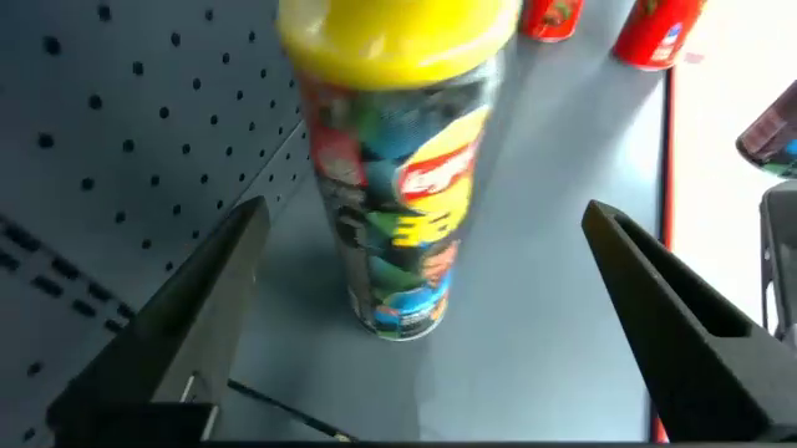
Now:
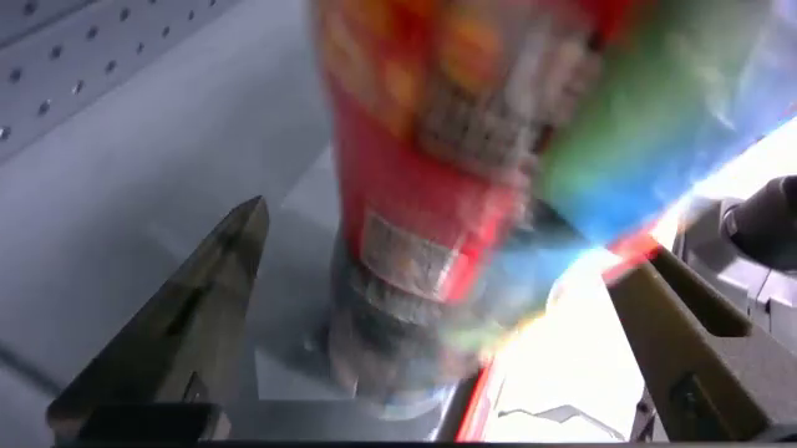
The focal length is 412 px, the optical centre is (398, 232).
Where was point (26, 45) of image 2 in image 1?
[257, 183]
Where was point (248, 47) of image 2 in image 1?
hidden
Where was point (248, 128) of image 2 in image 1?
hidden
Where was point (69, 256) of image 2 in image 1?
[320, 344]
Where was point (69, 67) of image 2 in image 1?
[274, 190]
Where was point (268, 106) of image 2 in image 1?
hidden
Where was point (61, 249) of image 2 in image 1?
[313, 338]
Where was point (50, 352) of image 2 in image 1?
[338, 422]
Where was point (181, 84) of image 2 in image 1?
hidden
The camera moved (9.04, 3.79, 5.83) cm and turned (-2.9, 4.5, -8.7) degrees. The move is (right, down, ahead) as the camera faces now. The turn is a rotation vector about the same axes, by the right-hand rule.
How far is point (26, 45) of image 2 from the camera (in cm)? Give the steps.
Match in image 1: (257, 183)
Lens distortion: small
With the camera's turn undone = (257, 183) rotated by (2.9, -4.5, 8.7) degrees = (230, 136)
Disparity in x = 230 - 26 = 204 px
Pixels from centre = 230 - 398 = -168 px
Depth = (focal length × move right - pixels from centre × move ahead) / disparity = (412 × 9.04 - (-168) × 5.83) / 204 = (3724.48 - (-979.44)) / 204 = 4703.92 / 204 = 23.1 cm
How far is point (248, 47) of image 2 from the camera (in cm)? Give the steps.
Match in image 1: hidden, so can't triangulate
Depth ≈ 32.6 cm
